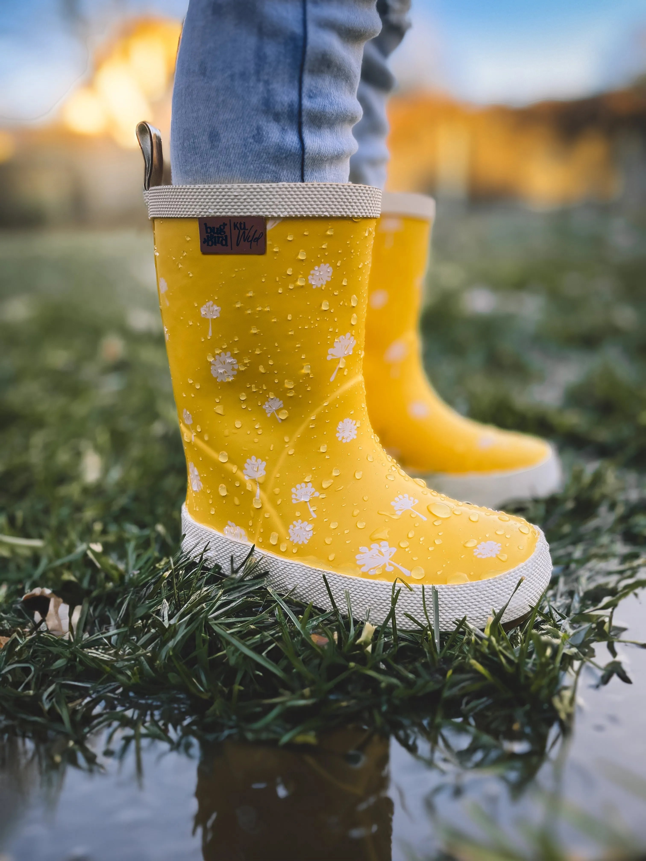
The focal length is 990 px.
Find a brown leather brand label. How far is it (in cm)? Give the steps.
Location: (232, 235)
Endpoints: (200, 235), (266, 235)
Size in pixels = 266 - 200 = 66 px
True size ≈ 2.9 cm
Depth = focal length * true size / size in pixels = 990 * 2.9 / 66 = 43.5 cm
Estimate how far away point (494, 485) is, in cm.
61.5
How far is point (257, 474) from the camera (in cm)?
46.7
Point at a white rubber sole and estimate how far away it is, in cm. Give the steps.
Location: (381, 590)
Endpoints: (184, 552), (536, 601)
Size in pixels = sqrt((536 - 184)^2 + (601 - 552)^2) = 355 px
True size ≈ 16.4 cm
Depth = focal length * true size / size in pixels = 990 * 16.4 / 355 = 45.7 cm
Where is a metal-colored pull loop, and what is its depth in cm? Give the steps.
Location: (151, 153)
Endpoints: (146, 122), (154, 184)
Size in pixels = sqrt((154 - 146)^2 + (184 - 122)^2) = 63 px
True size ≈ 2.8 cm
Depth = focal length * true size / size in pixels = 990 * 2.8 / 63 = 44.0 cm
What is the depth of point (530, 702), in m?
0.405
